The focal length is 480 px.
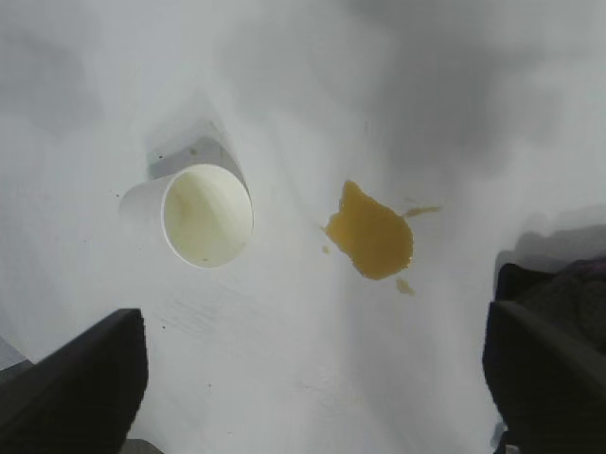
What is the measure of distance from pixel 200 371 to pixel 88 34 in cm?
28.8

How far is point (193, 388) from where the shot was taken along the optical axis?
413 mm

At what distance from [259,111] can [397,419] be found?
21.3 centimetres

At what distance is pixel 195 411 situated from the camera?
41.6cm

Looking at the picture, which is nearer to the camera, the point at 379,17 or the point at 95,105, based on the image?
the point at 379,17

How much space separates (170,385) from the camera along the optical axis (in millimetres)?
429

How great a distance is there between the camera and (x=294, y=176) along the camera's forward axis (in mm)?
308

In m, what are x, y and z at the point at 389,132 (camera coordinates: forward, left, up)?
(0.265, -0.046, 0.046)

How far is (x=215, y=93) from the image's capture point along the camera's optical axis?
1.083ft

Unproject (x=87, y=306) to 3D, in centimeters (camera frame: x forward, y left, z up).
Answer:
(48.2, 21.5, -9.0)

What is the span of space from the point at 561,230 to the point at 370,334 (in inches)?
5.01

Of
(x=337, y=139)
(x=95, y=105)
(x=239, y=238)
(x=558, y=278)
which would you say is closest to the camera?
(x=558, y=278)

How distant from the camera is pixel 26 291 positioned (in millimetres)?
549

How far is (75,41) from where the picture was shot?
0.403 metres

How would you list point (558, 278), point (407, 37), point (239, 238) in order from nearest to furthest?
point (558, 278) → point (407, 37) → point (239, 238)

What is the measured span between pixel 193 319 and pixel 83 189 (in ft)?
0.527

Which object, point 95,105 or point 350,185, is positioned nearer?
point 350,185

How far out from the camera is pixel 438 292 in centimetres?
26.9

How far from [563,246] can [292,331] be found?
0.599ft

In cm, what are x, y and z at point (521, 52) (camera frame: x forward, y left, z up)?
(22.2, -9.8, 7.4)

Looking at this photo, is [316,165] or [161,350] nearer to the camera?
[316,165]

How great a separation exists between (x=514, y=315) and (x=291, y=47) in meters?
0.225

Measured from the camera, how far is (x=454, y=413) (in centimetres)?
28.0
